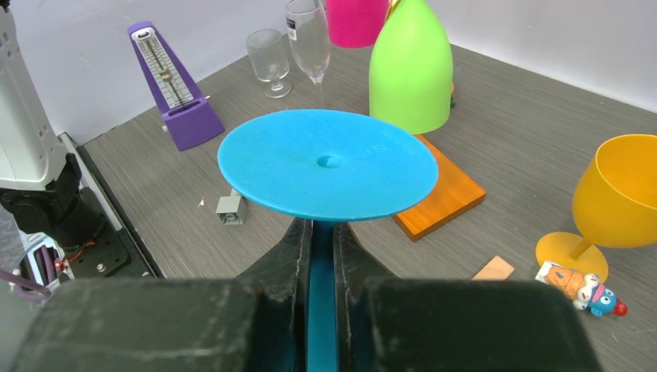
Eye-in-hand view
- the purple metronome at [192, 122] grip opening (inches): 3
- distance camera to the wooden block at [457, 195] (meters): 0.45
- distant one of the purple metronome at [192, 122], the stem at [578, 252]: purple metronome
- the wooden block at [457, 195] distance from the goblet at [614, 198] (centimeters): 19
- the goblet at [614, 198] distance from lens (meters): 0.27
